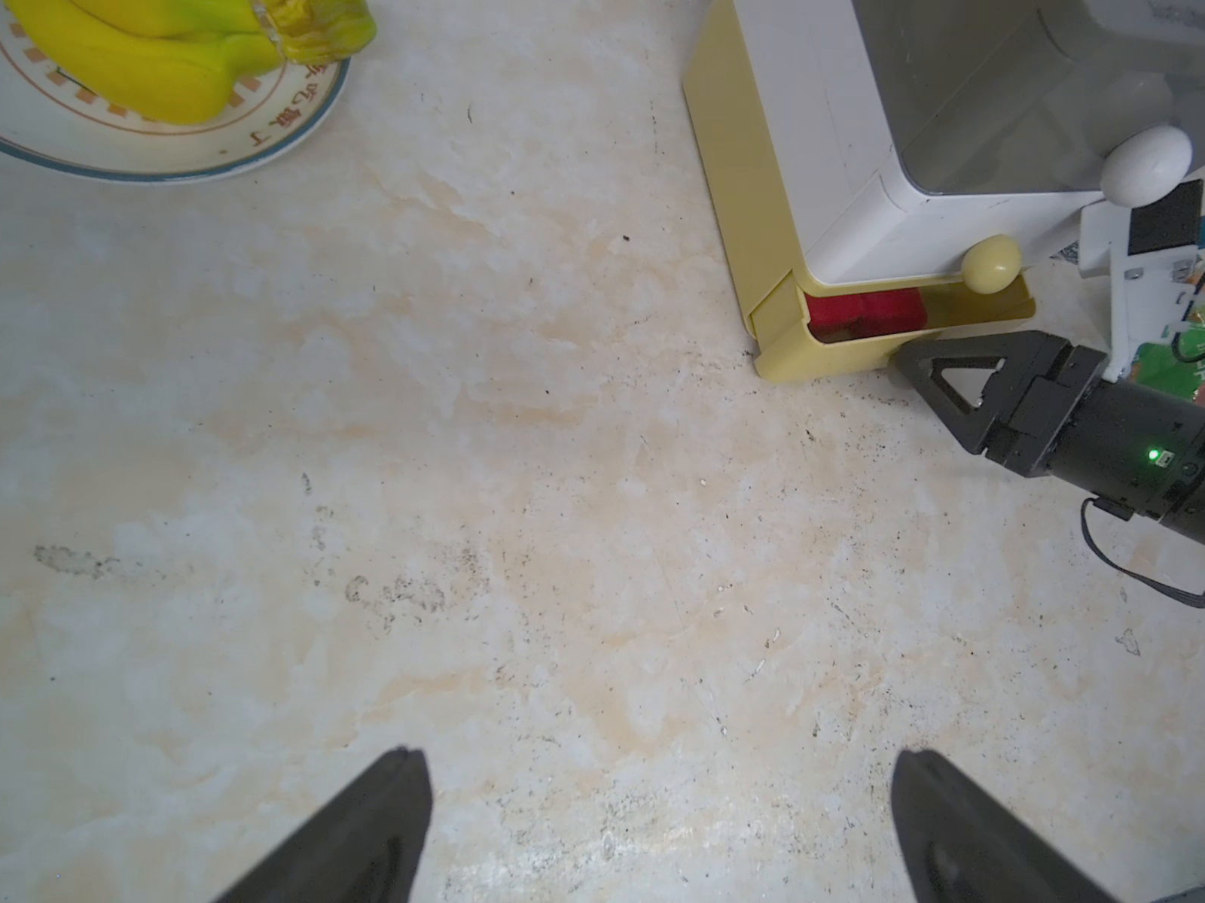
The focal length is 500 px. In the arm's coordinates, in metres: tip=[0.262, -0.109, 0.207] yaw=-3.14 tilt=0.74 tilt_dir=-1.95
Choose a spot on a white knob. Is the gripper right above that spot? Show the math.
White knob: at (1148, 164)
Spot straight below the gripper: (527, 647)
Error right in the picture ≈ 0.218 m
Error up in the picture ≈ 0.189 m
Picture right, in the arm's axes = (cos(yaw), sin(yaw)) = (cos(-3.14), sin(-3.14)) = (-1.000, -0.002)
Picture up, in the arm's axes = (-sin(yaw), cos(yaw)) = (0.002, -1.000)
Move = error right · picture right + error up · picture up = 0.218 · (-1.000, -0.002) + 0.189 · (0.002, -1.000) = (-0.218, -0.189) m
New position = tip + move = (0.262, -0.109) + (-0.218, -0.189) = (0.044, -0.298) m
Distance to move = √((-0.218)² + (-0.189)²) = 0.289 m
Lined up (within 0.02 m)? 0.289 ≥ 0.02, so no
